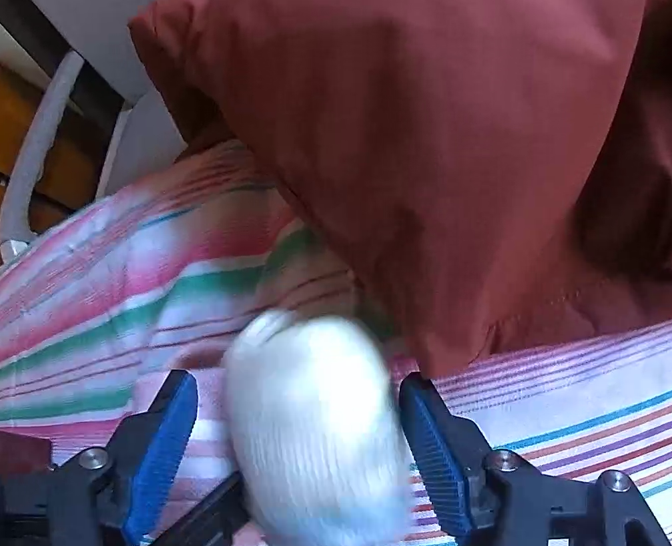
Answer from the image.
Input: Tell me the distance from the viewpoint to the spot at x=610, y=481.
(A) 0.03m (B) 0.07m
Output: (B) 0.07m
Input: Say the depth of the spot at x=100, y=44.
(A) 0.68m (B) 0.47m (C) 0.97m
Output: (A) 0.68m
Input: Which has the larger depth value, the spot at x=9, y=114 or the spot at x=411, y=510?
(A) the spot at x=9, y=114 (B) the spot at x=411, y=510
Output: (A) the spot at x=9, y=114
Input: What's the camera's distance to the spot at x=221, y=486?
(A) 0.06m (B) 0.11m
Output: (B) 0.11m
